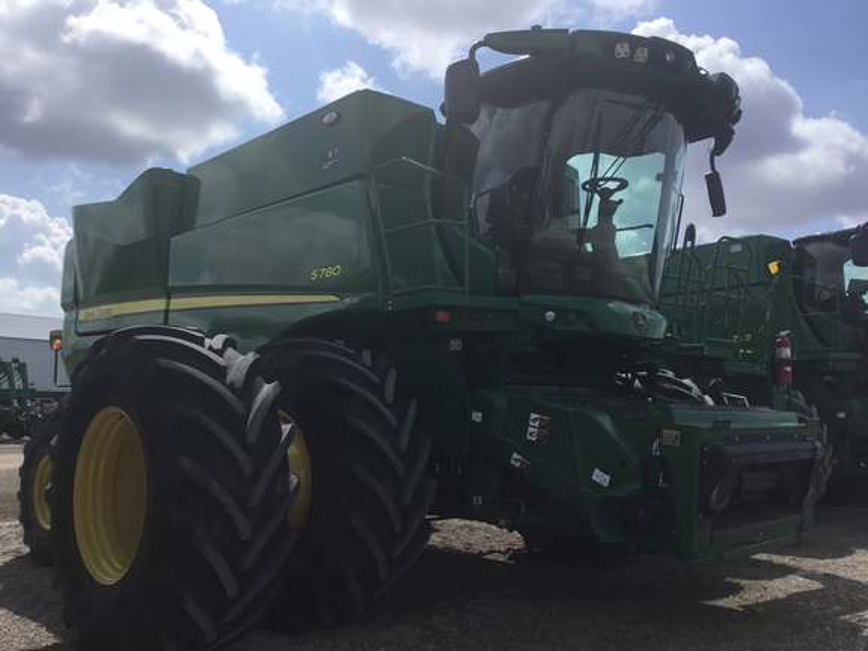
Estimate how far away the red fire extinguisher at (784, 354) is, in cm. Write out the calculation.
Edge pixels: (782, 331), (785, 385)
Real size: about 38.4 cm
Size in the image = sqrt((785 - 782)^2 + (385 - 331)^2) = 54 px
Focal length: about 780 px
Depth = focal length * real size / size in the image = 780 * 38.4 / 54 = 554.7 cm
